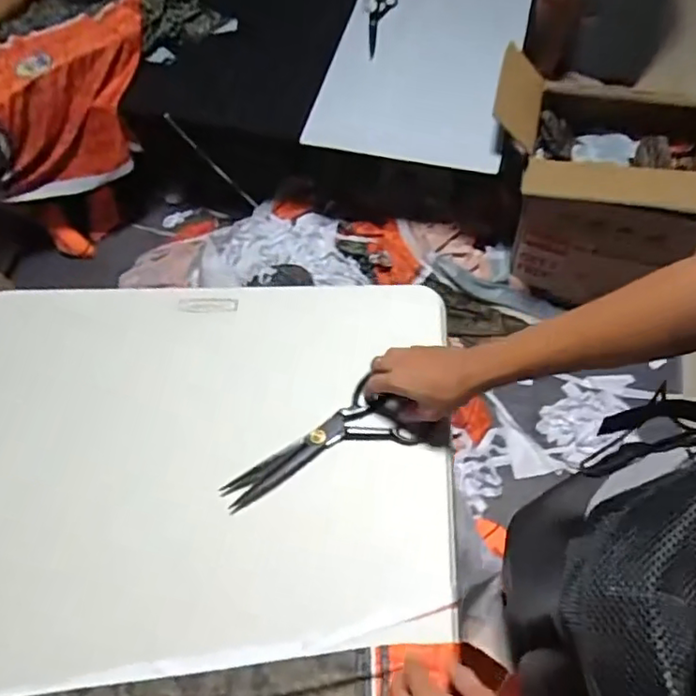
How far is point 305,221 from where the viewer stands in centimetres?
156.3

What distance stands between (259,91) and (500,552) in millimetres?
1261

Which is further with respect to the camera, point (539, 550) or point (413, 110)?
point (413, 110)

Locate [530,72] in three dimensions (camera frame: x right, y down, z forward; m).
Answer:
(0.378, -0.569, 1.177)

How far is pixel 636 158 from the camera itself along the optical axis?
118.7 centimetres

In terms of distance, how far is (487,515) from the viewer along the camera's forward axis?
1.334 metres

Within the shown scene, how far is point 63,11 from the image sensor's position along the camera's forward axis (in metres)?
1.444

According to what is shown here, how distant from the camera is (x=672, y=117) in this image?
1.149 m

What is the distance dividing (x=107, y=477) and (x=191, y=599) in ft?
0.568

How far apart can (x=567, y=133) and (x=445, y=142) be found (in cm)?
46.3

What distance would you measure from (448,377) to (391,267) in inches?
37.02

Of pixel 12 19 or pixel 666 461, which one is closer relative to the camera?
pixel 666 461

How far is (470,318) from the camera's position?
148.2 cm

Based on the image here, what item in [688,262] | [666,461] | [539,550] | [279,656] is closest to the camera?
[688,262]

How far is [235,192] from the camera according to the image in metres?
1.704

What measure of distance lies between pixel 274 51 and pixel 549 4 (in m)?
0.727

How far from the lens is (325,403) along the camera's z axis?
0.713 metres

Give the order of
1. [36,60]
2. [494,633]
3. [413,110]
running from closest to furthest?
1. [494,633]
2. [36,60]
3. [413,110]

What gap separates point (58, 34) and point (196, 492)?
3.820 ft

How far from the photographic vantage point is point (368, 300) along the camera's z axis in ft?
2.326

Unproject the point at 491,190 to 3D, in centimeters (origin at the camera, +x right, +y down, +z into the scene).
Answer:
(40.3, -43.9, 160.7)

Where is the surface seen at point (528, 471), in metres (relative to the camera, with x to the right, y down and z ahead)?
(0.427, 0.288, 1.372)

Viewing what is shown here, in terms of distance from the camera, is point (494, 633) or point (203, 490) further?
point (494, 633)
